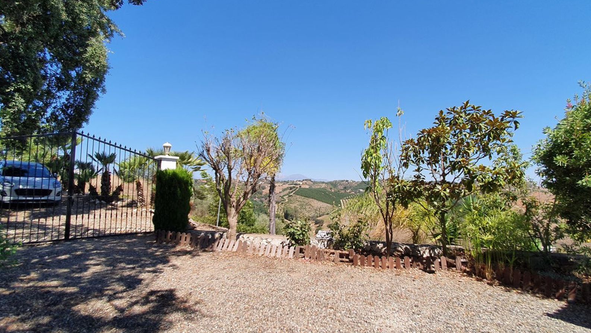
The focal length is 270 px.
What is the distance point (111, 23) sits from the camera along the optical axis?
393 inches

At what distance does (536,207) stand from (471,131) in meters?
1.71

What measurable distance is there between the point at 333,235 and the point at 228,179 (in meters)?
2.74

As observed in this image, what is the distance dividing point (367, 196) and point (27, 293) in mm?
6351

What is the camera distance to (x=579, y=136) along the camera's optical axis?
11.9 ft

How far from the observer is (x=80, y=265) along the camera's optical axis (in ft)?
14.5

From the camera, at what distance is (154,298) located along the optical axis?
3373 millimetres

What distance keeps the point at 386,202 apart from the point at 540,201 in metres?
2.69

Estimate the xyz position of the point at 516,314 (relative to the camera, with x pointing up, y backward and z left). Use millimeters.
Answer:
(-1838, -3336, -2745)

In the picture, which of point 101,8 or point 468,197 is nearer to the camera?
point 468,197

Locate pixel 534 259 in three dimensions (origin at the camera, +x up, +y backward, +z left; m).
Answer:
(-1.64, -4.73, -4.19)

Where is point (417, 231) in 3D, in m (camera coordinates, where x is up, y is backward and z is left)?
(-1.59, -6.57, -2.97)

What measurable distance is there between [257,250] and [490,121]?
499 centimetres

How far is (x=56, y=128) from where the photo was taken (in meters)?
8.87

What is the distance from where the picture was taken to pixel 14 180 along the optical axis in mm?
8020

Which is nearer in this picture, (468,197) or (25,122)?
(468,197)

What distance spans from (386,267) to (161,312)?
3.89 meters

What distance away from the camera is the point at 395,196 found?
17.5 feet

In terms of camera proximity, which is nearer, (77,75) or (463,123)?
(463,123)

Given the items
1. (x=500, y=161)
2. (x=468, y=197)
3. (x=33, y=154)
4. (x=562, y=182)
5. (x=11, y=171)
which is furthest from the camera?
(x=33, y=154)

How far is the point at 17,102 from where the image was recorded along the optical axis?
7.24 m

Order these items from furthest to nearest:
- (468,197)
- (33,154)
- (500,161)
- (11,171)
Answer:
(33,154) → (11,171) → (468,197) → (500,161)

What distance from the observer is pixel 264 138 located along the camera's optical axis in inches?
260
